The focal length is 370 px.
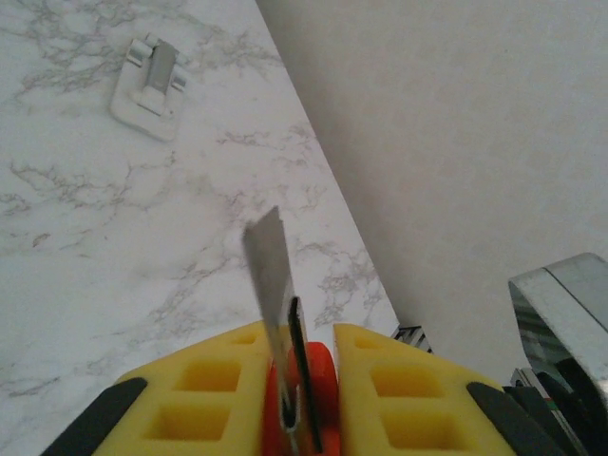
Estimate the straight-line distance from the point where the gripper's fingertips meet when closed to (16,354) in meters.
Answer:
0.267

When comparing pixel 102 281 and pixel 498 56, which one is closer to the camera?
pixel 102 281

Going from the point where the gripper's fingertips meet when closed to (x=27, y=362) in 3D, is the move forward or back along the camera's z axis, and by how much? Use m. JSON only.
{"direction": "forward", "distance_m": 0.166}

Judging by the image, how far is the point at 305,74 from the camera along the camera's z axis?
645 mm

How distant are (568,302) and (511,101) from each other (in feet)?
1.577

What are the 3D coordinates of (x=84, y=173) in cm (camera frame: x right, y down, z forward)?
(-19.3, -4.7, 32.6)

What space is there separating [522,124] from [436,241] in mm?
210

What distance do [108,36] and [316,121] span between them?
14.12 inches

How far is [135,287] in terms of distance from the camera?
331 mm

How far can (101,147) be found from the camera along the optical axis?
344 millimetres

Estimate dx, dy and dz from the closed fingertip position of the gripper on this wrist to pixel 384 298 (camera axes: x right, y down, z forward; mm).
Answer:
(134, 90, 518)

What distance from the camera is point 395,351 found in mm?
74

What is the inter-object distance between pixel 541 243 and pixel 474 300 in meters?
0.138

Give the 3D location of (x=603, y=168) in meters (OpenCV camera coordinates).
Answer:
(0.368, -0.071, 0.450)

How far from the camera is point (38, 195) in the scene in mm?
296

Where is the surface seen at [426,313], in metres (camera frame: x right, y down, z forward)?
(0.218, 0.155, 0.654)

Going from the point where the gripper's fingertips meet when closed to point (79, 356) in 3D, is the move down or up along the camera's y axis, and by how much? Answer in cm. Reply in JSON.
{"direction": "down", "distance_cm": 7.1}

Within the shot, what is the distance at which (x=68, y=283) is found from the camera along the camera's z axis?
0.294m

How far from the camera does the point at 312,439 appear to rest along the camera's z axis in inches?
2.75

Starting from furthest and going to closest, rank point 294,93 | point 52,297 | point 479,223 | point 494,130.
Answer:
point 294,93
point 479,223
point 494,130
point 52,297

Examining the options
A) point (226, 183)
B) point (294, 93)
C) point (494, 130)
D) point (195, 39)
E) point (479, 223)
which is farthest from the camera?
point (294, 93)

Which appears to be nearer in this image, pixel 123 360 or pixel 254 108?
pixel 123 360

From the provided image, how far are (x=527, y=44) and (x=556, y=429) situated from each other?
485mm

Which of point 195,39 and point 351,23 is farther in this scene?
point 351,23

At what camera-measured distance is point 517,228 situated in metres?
0.527

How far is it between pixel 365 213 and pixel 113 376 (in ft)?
1.548

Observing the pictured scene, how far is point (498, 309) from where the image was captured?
22.85 inches
